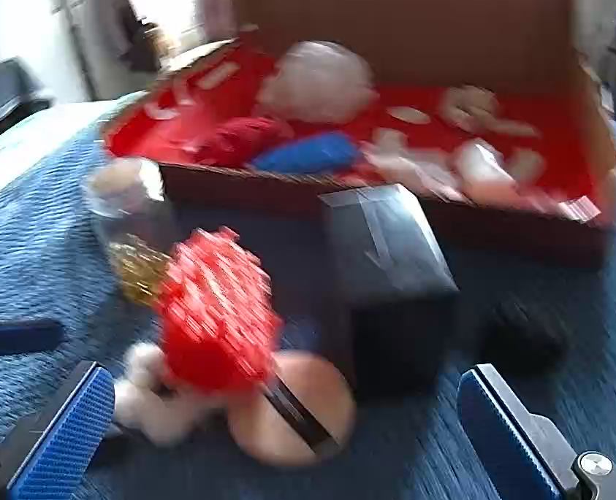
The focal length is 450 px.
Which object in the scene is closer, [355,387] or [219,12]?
[355,387]

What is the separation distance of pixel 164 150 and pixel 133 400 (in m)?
0.243

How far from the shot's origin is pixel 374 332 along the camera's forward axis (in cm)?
16.0

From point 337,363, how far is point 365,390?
28 millimetres

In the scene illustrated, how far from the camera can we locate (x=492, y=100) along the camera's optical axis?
14.08 inches

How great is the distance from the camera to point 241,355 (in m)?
0.165

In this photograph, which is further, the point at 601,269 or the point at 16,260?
the point at 16,260

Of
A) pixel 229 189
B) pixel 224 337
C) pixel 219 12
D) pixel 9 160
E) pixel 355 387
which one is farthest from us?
pixel 219 12

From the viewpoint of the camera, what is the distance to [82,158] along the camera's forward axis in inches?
16.81

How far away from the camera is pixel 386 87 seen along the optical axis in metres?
0.462

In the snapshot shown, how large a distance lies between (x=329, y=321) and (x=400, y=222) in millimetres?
73

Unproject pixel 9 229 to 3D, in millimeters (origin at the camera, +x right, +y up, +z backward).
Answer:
(-266, 18, -341)

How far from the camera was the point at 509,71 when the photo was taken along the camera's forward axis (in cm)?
40.3

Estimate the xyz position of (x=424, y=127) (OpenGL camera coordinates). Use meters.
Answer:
(0.104, 0.108, -0.383)

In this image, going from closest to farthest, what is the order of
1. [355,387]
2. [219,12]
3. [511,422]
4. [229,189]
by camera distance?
1. [511,422]
2. [355,387]
3. [229,189]
4. [219,12]

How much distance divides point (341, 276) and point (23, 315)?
22.4cm

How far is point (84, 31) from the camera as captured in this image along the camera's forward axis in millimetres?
1586

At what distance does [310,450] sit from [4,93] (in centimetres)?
157.4

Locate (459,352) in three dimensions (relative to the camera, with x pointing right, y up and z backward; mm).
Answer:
(73, -49, -206)

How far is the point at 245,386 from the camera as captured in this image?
6.69 inches

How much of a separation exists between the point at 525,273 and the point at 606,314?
0.054 meters

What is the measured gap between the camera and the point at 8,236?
1.093 ft

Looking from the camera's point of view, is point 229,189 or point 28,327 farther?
point 229,189
